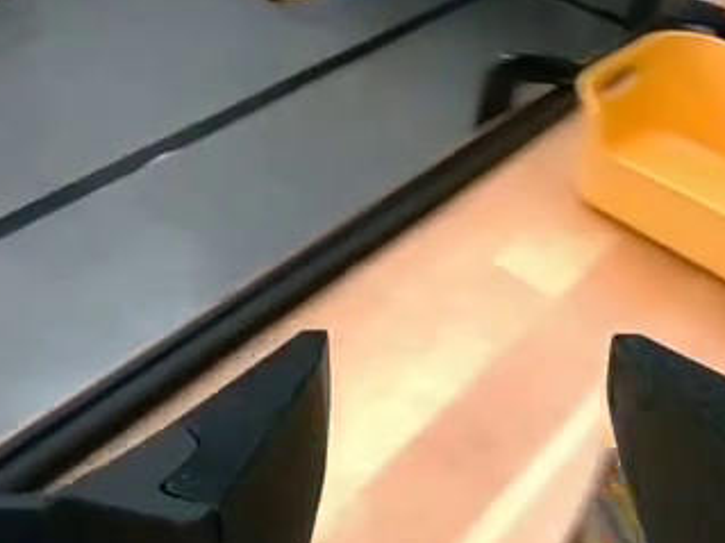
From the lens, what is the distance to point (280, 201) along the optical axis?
1818mm

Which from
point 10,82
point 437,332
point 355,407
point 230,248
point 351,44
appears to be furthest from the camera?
point 351,44

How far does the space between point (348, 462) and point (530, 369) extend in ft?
0.357

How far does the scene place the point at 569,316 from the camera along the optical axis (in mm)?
411

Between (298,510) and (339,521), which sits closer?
(298,510)

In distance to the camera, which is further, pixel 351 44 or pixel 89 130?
pixel 351 44

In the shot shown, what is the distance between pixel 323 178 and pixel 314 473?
1.817 metres

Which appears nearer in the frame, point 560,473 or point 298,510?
point 298,510

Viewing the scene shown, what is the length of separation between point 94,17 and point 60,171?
89.3 centimetres

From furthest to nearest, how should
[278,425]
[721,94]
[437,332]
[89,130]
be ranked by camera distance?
[89,130], [721,94], [437,332], [278,425]

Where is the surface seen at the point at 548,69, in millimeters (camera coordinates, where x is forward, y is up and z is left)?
(553, 155, -143)

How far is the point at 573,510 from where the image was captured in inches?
12.85

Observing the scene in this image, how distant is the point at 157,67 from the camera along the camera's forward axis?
2275mm

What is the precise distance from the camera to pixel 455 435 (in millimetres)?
354

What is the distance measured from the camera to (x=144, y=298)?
61.96 inches

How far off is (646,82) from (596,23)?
233.2 centimetres

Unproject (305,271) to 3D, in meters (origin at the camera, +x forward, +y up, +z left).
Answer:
(0.413, 0.000, 0.031)

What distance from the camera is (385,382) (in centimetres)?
37.5

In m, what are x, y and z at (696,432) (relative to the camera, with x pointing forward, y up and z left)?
(0.079, -0.018, -0.036)

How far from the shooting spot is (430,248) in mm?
447

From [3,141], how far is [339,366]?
189.0 centimetres

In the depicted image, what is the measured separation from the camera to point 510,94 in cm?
56.6

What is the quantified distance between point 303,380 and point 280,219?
170.1 centimetres
